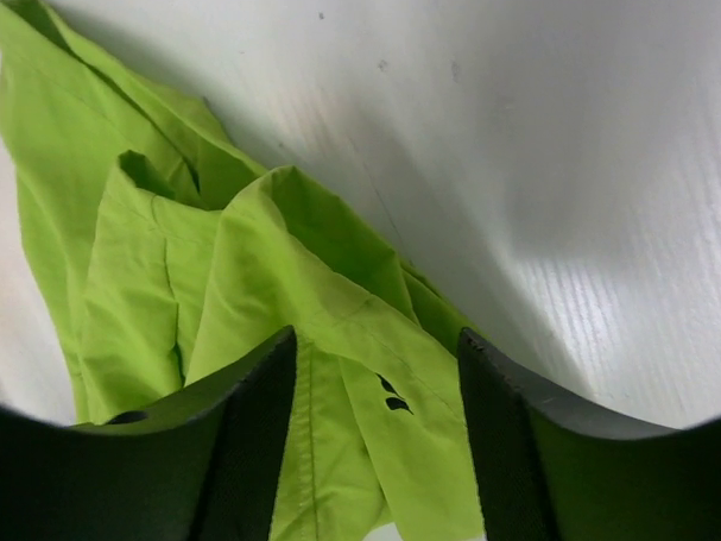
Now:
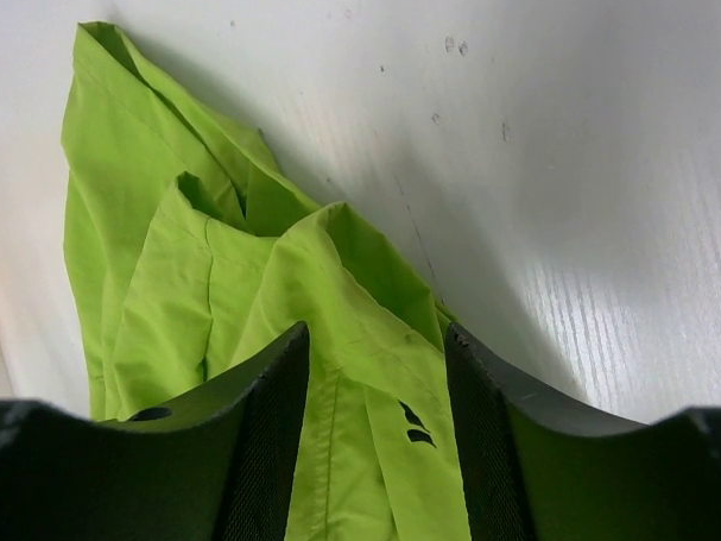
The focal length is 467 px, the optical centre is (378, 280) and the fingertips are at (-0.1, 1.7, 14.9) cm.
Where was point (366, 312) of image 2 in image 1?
[321, 279]
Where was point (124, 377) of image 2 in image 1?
[96, 371]
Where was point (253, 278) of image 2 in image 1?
[210, 256]
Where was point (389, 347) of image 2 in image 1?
[350, 314]
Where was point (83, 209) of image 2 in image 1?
[33, 202]
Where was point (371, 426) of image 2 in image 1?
[349, 397]
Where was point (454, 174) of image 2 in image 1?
[408, 125]
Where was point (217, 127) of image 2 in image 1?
[158, 99]
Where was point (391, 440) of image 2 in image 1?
[370, 410]
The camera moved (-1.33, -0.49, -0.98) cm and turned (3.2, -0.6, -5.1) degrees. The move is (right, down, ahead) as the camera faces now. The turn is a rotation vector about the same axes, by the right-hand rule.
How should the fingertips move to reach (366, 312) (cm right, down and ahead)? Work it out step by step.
In image 1: (321, 279)
Lens distortion: small
Without the rotation = (321, 279) rotated by (-3.2, 0.6, 5.1) degrees = (325, 300)
Disparity in x = 325 − 366 = -41 px
Pixels from centre = 325 − 378 = -53 px
Depth = (focal length × move right − pixels from centre × move ahead) ÷ disparity = (467 × (-1.33) − (-53) × (-0.98)) ÷ (-41) = (-621.11 − 51.94) ÷ (-41) = -673.05 ÷ (-41) = 16.4 cm
Right of the camera = (x − centre x) × depth ÷ focal length = (366 − 378) × 16.4 ÷ 467 = -0.4 cm
Down from the camera = (y − centre y) × depth ÷ focal length = (312 − 280) × 16.4 ÷ 467 = 1.1 cm
Offset = (right, down, depth) − fingertips = (-0.4, 1.1, 16.4) − (-0.1, 1.7, 14.9) = (-0.3, -0.6, 1.5) cm
Would the fingertips close on that exact spot? maybe
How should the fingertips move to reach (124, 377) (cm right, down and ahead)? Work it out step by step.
In image 1: (96, 371)
Lens distortion: small
Without the rotation = (96, 371) rotated by (-3.2, 0.6, 5.1) degrees = (91, 372)
Disparity in x = 91 − 124 = -33 px
Pixels from centre = 91 − 378 = -287 px
Depth = (focal length × move right − pixels from centre × move ahead) ÷ disparity = (467 × (-1.33) − (-287) × (-0.98)) ÷ (-33) = (-621.11 − 281.26) ÷ (-33) = -902.37 ÷ (-33) = 27.3 cm
Right of the camera ≈ -15.1 cm
Down from the camera ≈ 5.7 cm
Offset = (right, down, depth) − fingertips = (-15.1, 5.7, 27.3) − (-0.1, 1.7, 14.9) = (-15.0, 4.0, 12.4) cm
Would the fingertips close on that exact spot? no
